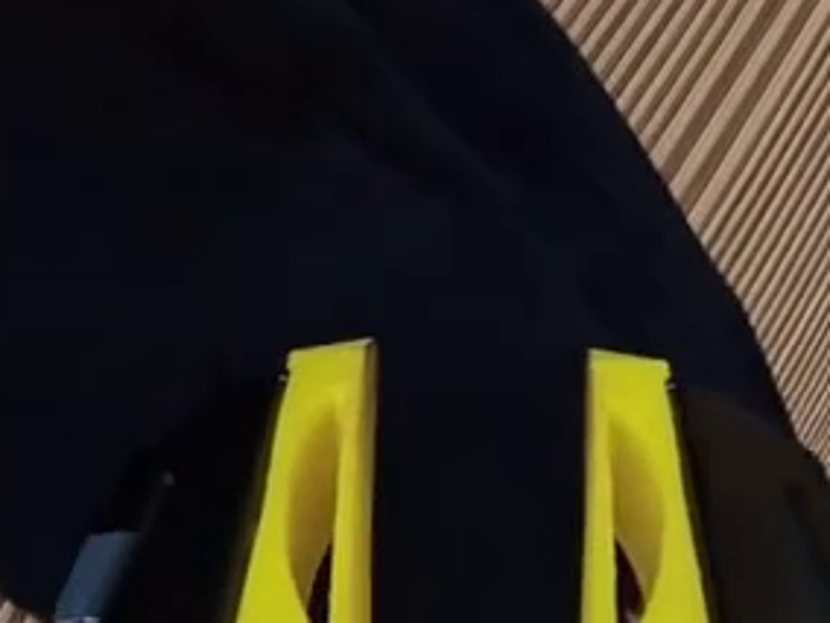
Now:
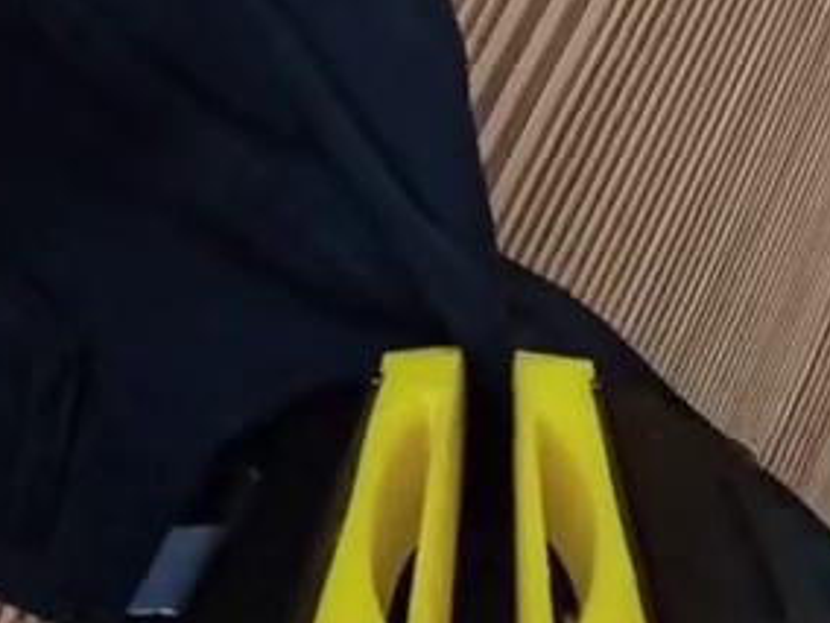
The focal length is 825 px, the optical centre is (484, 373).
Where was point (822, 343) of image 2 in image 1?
out of view
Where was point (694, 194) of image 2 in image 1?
out of view
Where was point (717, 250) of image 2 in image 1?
out of view
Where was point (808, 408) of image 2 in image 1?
out of view
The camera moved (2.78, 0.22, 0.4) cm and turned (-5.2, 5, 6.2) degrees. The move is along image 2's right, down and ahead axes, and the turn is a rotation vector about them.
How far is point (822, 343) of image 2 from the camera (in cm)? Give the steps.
In image 1: out of view, so can't triangulate
Depth ≈ 53.7 cm
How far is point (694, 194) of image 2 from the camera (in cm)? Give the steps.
In image 1: out of view, so can't triangulate
Depth ≈ 39.5 cm
